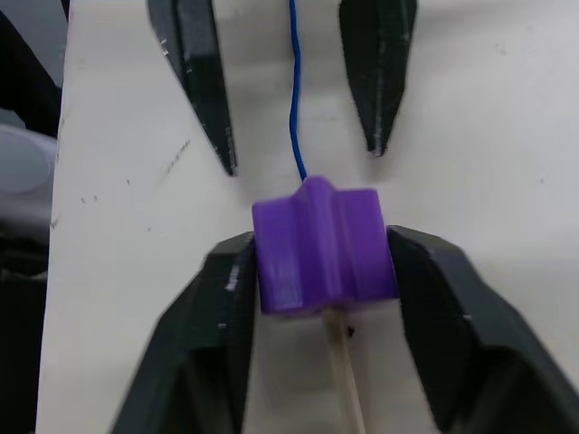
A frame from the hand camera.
Question: Which is farther away in this picture, the spot at pixel (86, 61) or the spot at pixel (380, 414)?
Answer: the spot at pixel (86, 61)

Question: i need the depth for the spot at pixel (460, 280)
I need it in meters.
Answer: 0.07 meters

Question: what is distance of the spot at pixel (188, 202) to the camera
I need it in meters.
Answer: 0.12 meters

